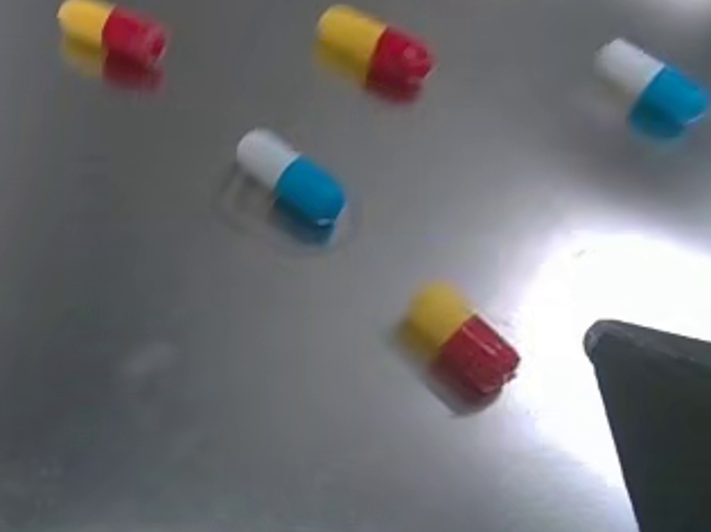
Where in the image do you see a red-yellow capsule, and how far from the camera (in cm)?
(463, 343), 13.2 cm

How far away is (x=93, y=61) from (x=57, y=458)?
2.99 inches

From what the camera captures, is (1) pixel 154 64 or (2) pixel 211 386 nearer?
(2) pixel 211 386

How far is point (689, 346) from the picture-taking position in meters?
0.091

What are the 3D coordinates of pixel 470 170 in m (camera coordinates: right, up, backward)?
(0.019, 0.016, -0.158)

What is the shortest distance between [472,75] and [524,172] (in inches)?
0.98

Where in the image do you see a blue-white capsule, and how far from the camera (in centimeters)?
[292, 179], 14.3 centimeters

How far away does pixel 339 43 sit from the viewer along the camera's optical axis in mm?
170

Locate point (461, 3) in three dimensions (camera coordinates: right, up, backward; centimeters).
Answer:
(2.1, 5.3, -18.7)

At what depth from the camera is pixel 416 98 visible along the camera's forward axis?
0.167 meters

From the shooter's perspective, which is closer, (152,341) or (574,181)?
(152,341)

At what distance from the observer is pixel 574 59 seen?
183 millimetres

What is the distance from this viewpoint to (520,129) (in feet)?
0.549

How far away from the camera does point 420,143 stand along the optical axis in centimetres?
16.0

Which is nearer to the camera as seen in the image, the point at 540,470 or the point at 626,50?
the point at 540,470

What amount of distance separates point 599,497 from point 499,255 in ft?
0.134

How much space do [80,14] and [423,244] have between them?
0.073m

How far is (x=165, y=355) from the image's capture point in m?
0.123

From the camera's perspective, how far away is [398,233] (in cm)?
14.6
